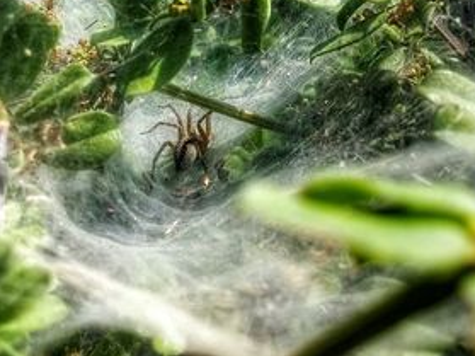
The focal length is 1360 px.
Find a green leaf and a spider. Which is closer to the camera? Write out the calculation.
Green leaf: pixel (366, 230), depth ≈ 21.4 cm
Spider: pixel (186, 140), depth ≈ 46.1 cm
Depths: 21.4 < 46.1
Answer: green leaf
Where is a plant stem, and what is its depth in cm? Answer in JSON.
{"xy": [223, 108], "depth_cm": 42.7}
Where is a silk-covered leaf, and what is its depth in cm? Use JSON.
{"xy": [24, 53], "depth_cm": 35.8}
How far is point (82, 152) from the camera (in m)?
0.364
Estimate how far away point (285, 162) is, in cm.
44.0
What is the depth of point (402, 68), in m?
0.416
